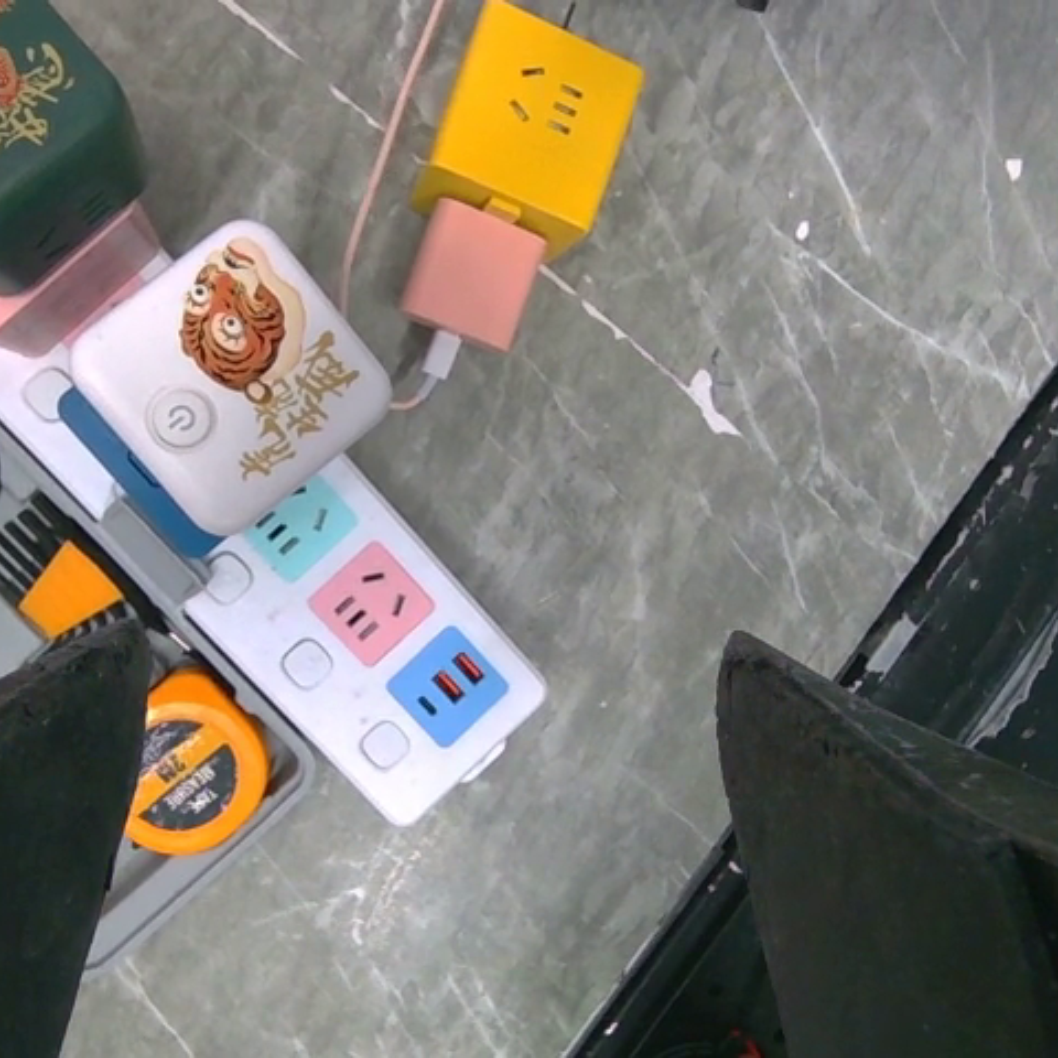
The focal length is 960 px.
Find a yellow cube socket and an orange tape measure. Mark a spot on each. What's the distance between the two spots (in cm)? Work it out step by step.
Yellow cube socket: pixel (534, 122), depth ~ 31.2 cm
Orange tape measure: pixel (203, 748), depth ~ 33.6 cm
Difference across the image ~ 24.1 cm
Depth difference = 33.6 - 31.2 = 2.4 cm
Straight-line distance = sqrt(difference across the image**2 + depth difference**2) = sqrt(24.1**2 + 2.4**2) = 24.2 cm
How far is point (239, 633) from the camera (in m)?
0.335
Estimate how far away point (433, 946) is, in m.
0.391
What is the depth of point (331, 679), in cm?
34.2
